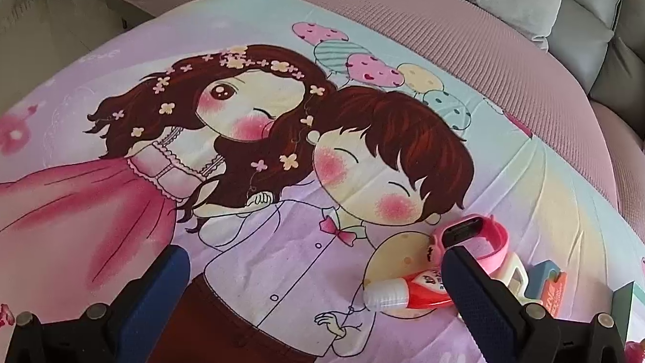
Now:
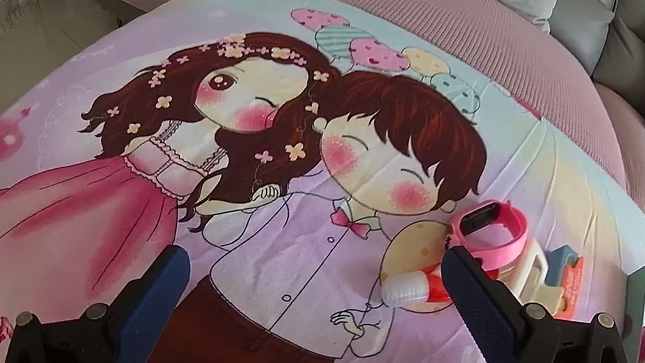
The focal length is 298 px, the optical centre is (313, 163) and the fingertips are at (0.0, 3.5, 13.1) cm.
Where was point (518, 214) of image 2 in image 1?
[500, 228]
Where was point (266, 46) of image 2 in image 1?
[266, 58]
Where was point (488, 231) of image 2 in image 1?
[471, 244]
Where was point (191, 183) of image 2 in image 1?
[190, 186]
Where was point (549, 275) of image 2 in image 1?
[530, 288]
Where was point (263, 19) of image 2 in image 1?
[265, 31]
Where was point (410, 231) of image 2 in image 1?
[395, 241]
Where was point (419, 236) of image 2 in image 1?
[403, 246]
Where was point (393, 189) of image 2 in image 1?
[380, 201]
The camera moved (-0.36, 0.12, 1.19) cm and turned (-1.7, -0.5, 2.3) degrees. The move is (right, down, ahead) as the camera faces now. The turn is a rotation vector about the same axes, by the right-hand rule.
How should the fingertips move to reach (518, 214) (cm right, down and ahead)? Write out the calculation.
Match in image 1: (500, 228)
Lens distortion: too large to triangulate
Depth ≈ 16.1 cm
Right of the camera ≈ 13.5 cm
Down from the camera ≈ 3.3 cm
From the fingertips = (right, down, depth) − fingertips = (13.5, 3.3, 16.1) − (0.0, 3.5, 13.1) = (13.5, -0.2, 3.0) cm
Is that point where the fingertips would close? no
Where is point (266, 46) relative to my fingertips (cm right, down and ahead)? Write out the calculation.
Match in image 1: (266, 58)
Lens distortion: small
With the camera's turn undone = (266, 58) rotated by (1.7, 0.5, -2.3) degrees = (264, 50)
Parallax in y = 50 − 46 = 4 px, too small to triangulate
Depth ≈ 25.3 cm
Right of the camera ≈ -4.3 cm
Down from the camera ≈ -10.7 cm
From the fingertips = (right, down, depth) − fingertips = (-4.3, -10.7, 25.3) − (0.0, 3.5, 13.1) = (-4.3, -14.2, 12.2) cm
Is that point where the fingertips would close? no
